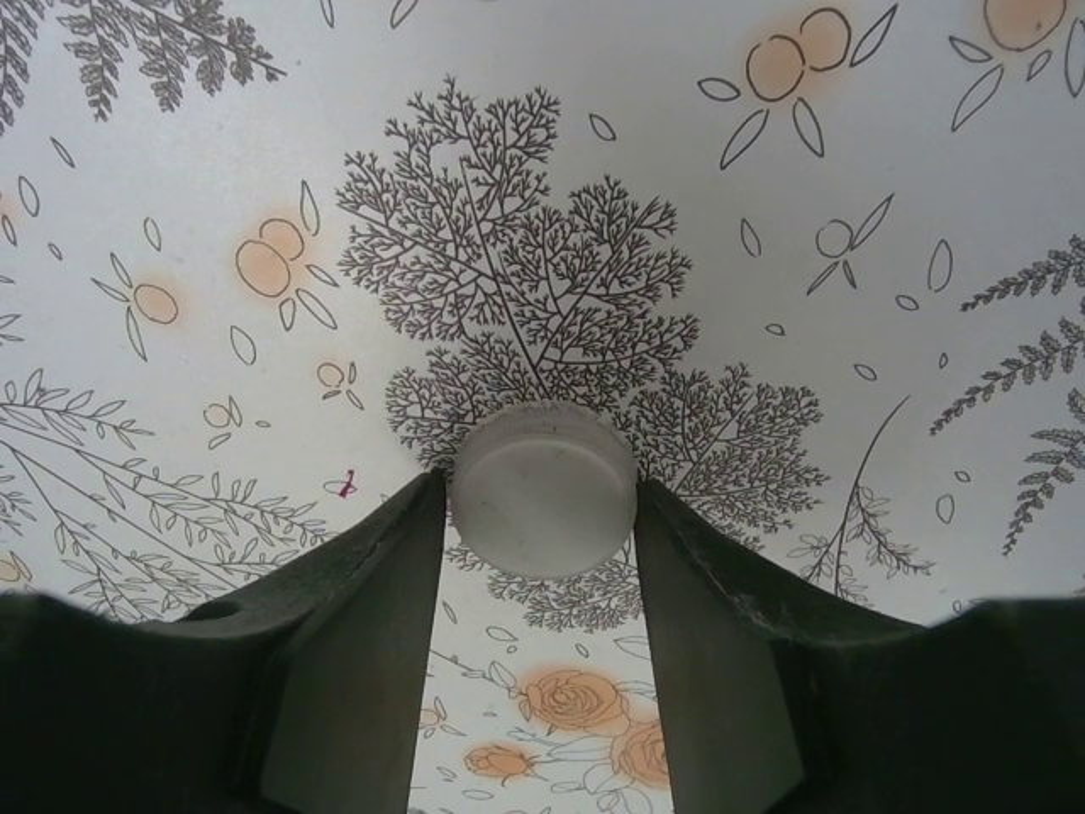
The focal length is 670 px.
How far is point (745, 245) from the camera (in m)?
0.121
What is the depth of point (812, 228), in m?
0.119
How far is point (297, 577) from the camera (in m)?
0.087
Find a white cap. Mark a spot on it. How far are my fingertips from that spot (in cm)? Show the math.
Where the fingertips would meet: at (538, 490), depth ≈ 14.9 cm
White cap: at (545, 475), depth ≈ 13.6 cm
Forward = object depth - fingertip depth = 13.6 - 14.9 = -1.3 cm
Right of the fingertips ≈ 0.2 cm
Down from the fingertips ≈ -0.5 cm
Straight-line distance = sqrt(forward^2 + right^2 + down^2) = sqrt((-1.3)^2 + 0.2^2 + (-0.5)^2) = 1.4 cm
